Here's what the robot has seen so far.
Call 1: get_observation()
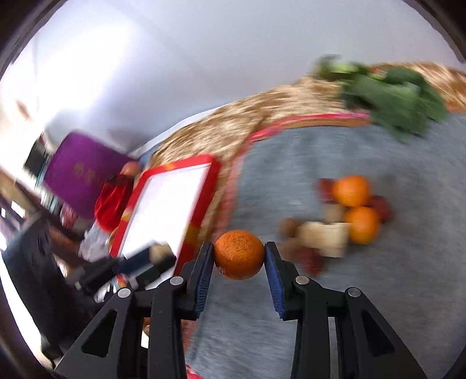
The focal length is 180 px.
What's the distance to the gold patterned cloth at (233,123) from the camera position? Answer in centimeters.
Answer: 31.5 cm.
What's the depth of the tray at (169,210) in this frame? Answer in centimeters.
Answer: 31.7 cm.
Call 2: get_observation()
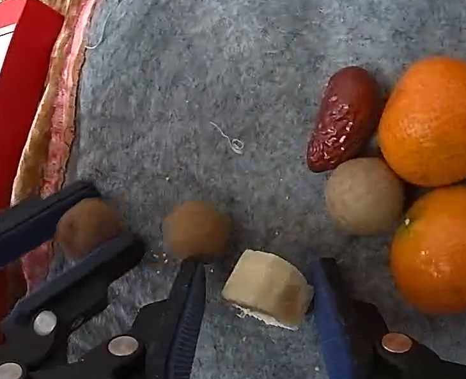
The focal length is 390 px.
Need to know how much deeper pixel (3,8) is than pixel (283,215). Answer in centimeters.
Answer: 6.9 cm.
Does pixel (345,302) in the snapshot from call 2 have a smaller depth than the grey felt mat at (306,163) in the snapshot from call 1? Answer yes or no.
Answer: Yes.
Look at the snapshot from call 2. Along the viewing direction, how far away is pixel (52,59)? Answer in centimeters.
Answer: 19.1 cm.
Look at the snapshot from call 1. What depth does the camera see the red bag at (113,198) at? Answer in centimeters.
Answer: 39.3 cm.
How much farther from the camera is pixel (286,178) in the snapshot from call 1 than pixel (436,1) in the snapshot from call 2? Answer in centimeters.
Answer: 10.5 cm.
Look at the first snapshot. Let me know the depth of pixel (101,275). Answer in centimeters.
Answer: 13.1 cm.
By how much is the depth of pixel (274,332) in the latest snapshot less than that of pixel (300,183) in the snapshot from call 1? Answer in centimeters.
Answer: 7.1 cm.
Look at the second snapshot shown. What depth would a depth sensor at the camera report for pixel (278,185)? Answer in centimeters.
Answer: 12.5 cm.
